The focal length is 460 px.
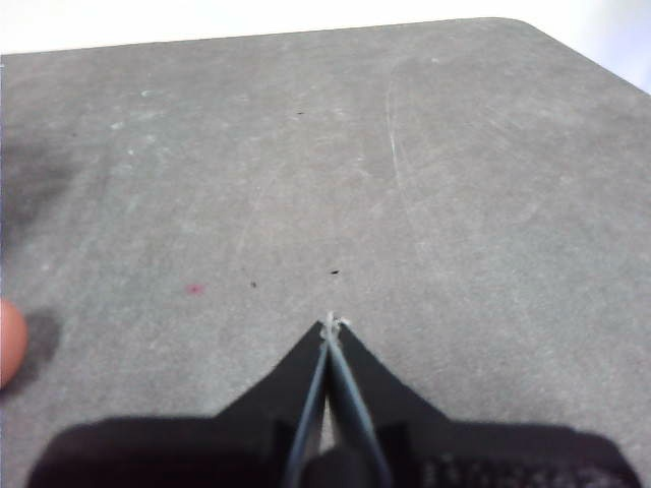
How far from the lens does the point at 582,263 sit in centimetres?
29.7

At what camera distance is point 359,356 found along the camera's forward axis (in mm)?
105

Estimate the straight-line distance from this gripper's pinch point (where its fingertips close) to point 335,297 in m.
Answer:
0.15

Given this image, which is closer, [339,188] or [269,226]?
[269,226]

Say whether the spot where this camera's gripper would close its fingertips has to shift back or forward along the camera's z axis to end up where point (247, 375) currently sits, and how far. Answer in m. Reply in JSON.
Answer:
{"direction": "forward", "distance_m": 0.106}

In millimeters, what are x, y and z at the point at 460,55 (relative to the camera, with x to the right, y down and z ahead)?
(164, -243, 598)

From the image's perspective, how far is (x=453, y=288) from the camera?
0.930ft

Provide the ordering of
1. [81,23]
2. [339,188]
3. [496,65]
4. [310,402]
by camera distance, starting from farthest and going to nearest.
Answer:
[81,23]
[496,65]
[339,188]
[310,402]

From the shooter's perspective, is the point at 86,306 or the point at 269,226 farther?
the point at 269,226

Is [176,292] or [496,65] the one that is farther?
[496,65]

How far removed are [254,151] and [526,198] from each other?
9.22 inches

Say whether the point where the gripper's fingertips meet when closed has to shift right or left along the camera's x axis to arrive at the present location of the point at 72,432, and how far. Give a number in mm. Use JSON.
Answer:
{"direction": "left", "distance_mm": 31}

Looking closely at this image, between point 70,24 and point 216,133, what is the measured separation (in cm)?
36.8

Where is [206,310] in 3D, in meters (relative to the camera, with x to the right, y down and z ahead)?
(-0.076, 0.041, 0.274)

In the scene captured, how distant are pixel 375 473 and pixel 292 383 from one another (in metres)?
0.02

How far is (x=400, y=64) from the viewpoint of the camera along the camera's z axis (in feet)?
1.89

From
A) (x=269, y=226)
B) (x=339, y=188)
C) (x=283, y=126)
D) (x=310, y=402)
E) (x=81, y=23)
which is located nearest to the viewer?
(x=310, y=402)

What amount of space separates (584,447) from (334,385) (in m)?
0.06

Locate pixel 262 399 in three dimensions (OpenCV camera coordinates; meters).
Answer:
(-0.013, 0.029, 0.085)

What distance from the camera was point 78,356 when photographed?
0.25m

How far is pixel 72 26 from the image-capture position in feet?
2.09

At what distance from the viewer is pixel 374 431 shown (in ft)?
0.25

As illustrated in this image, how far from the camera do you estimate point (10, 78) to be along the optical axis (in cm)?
57.0

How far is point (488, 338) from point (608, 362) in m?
0.06

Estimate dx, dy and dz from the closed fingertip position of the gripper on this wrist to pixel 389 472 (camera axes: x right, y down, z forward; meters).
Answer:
(0.008, 0.008, -0.066)

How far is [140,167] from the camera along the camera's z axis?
402 millimetres

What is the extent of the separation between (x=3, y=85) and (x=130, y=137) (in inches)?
9.68
